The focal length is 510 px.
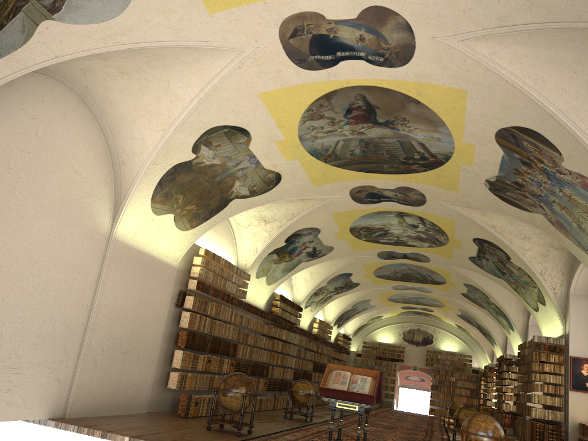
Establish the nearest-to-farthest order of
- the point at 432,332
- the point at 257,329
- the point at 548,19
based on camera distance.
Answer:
the point at 548,19, the point at 257,329, the point at 432,332

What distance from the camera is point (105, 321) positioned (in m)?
11.8

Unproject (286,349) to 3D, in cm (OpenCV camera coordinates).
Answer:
(-36, 553, 2372)

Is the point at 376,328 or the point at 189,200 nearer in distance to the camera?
the point at 189,200

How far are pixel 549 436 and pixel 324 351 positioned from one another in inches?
689

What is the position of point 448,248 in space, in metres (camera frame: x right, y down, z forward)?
(6.16, 0.73, 20.36)

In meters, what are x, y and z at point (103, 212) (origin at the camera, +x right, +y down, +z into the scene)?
(-4.35, -0.41, 11.64)

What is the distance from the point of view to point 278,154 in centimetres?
1345

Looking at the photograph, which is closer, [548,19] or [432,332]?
[548,19]

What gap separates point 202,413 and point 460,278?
571 inches

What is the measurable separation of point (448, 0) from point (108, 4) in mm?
5198

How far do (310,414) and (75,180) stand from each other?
1227cm

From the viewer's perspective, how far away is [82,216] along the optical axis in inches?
433

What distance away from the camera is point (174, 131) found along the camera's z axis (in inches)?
439

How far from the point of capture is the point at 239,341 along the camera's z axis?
717 inches

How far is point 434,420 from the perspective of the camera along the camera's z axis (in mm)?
32008

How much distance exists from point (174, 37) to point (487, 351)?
35.4 m

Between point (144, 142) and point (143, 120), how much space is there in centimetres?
51

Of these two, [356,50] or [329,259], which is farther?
[329,259]

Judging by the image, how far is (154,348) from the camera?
13.9m

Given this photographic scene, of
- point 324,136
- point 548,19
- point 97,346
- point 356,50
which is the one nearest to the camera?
point 548,19

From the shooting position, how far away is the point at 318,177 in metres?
15.1

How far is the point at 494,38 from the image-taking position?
800 cm
